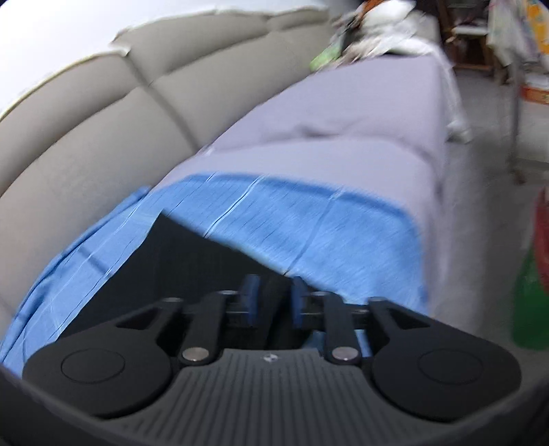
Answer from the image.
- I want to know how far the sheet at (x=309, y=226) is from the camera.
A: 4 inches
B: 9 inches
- B: 9 inches
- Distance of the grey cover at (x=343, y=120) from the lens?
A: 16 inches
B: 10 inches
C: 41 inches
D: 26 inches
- A: 16 inches
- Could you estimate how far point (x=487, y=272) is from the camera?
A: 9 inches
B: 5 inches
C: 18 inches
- C: 18 inches
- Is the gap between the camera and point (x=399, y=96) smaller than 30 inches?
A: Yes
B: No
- A: Yes
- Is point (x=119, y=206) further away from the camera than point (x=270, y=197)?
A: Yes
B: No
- A: Yes
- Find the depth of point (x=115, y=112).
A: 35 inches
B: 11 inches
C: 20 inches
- C: 20 inches
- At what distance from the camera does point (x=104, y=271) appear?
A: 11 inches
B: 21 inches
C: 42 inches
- A: 11 inches
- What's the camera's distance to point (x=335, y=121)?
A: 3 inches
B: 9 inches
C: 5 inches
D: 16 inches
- D: 16 inches
